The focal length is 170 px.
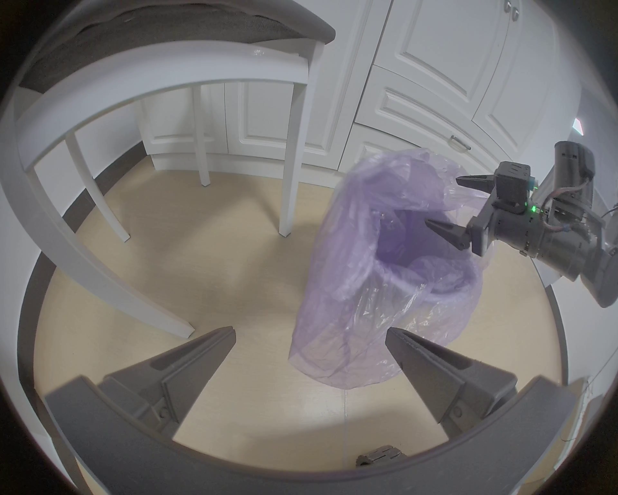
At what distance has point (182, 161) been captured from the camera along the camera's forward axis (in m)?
0.535

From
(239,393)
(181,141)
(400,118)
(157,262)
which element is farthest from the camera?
(181,141)

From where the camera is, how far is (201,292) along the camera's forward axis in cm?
31.9

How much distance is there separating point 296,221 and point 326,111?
1.146 ft

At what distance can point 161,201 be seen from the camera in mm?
447

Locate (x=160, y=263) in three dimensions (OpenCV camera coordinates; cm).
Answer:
(-36.9, 3.9, 33.1)

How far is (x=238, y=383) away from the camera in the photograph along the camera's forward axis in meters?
0.235

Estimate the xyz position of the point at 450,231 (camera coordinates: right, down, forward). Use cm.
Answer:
(17.3, -2.0, 16.4)

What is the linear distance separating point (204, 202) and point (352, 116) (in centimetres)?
53.5

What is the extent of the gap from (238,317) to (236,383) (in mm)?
128

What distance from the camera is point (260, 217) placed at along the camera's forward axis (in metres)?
0.480

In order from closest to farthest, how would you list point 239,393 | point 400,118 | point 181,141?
point 239,393, point 400,118, point 181,141

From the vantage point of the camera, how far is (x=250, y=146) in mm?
502

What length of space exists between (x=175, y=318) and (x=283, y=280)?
23.0 cm

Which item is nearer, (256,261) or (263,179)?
(256,261)

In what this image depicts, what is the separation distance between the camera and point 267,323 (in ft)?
1.029

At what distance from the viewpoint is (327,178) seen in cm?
60.9

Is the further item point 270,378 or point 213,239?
point 213,239

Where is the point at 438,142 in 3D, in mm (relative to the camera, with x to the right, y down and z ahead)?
(451, -367, 423)

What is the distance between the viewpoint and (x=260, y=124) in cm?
44.2

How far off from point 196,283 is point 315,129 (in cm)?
54.5

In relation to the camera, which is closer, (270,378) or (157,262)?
(270,378)

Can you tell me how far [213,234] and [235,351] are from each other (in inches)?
11.69
